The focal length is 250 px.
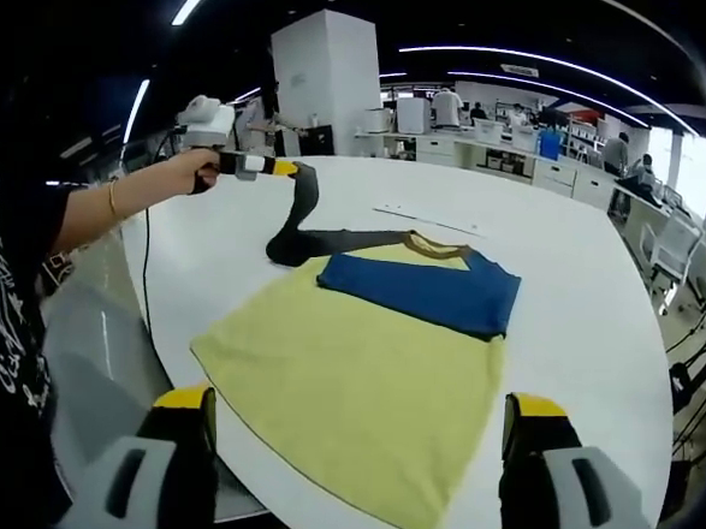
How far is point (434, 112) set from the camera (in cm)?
371.9

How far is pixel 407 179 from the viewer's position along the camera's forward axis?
0.827 m

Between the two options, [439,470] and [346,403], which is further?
[346,403]

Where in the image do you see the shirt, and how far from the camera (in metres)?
(366, 366), 0.263 metres

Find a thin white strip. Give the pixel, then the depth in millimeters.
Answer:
[423, 219], 558 millimeters

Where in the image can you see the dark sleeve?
(300, 221)

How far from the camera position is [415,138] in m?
2.230

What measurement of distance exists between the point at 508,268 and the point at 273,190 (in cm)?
78.3

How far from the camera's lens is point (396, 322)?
12.10 inches

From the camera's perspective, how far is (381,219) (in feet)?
1.881

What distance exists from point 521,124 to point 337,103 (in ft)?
6.586

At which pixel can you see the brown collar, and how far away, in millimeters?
[435,248], 446 millimeters

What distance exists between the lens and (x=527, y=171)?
3.607 m

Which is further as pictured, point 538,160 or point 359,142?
point 359,142

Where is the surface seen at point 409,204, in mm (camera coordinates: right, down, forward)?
(146, -155, 634)

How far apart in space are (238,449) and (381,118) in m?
2.933

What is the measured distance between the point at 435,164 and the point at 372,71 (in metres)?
1.868

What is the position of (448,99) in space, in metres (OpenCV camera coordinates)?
(1.553, -2.746, 3.320)

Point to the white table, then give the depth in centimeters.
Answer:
(558, 269), 36.1 centimeters

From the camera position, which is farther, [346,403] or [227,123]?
[227,123]

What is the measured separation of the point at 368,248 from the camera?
456 mm

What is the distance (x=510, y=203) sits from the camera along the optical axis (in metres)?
0.625
